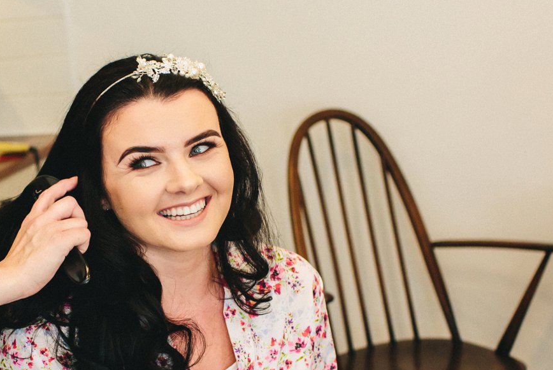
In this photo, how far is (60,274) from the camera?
1.43 m

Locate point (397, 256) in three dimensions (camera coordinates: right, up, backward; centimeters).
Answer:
(35, -21, -288)

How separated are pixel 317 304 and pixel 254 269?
4.7 inches

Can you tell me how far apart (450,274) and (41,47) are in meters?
1.41

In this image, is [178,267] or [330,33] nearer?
[178,267]

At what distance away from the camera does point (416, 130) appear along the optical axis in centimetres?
282

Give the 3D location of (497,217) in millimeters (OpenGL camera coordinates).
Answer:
(616, -94, -2842)

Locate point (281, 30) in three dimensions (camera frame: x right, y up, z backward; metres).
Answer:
(0.01, 0.44, -2.82)

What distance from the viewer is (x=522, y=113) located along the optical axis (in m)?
2.75

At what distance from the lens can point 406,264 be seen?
293 cm

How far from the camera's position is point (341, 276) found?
2.98 metres

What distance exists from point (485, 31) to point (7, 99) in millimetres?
1463

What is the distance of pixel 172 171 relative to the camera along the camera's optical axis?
1.41m

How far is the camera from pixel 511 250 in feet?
9.37

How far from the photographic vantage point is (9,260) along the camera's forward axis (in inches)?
47.2

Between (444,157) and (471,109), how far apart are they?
5.9 inches

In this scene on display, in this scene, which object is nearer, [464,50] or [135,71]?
[135,71]

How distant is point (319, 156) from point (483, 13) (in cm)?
59

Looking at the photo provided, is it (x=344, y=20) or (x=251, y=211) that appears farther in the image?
(x=344, y=20)

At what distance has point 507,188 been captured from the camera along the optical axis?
2812mm

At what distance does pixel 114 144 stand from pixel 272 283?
0.36 metres
